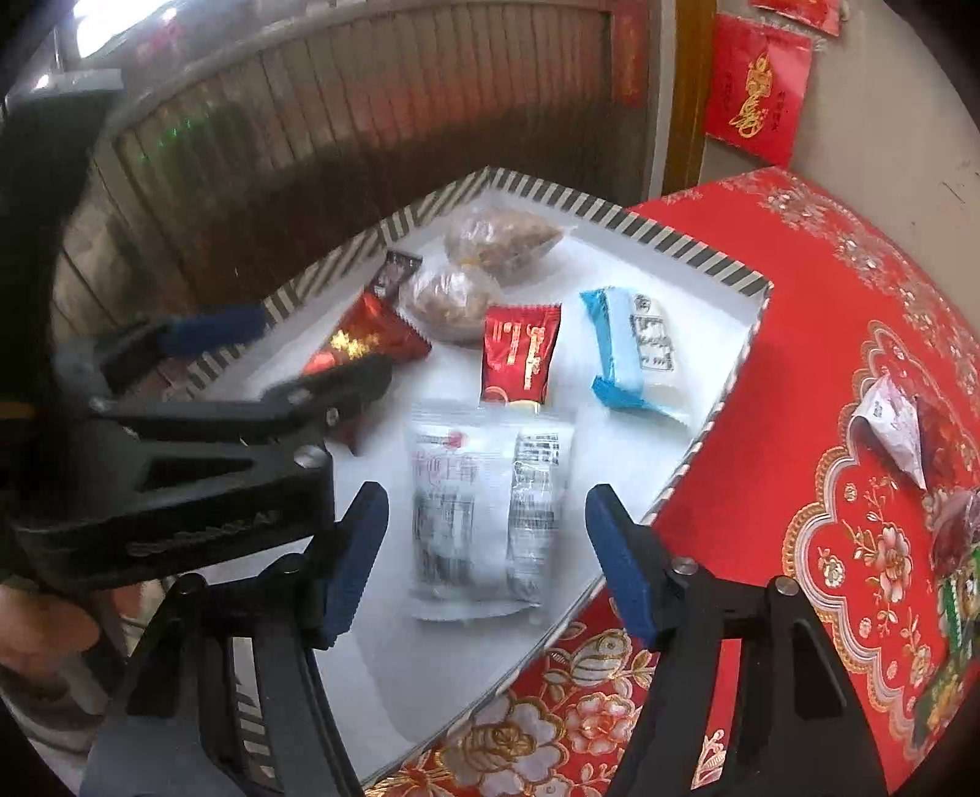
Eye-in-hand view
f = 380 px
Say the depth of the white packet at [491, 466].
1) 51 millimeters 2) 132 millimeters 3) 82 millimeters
2
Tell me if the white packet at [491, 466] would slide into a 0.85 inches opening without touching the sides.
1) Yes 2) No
2
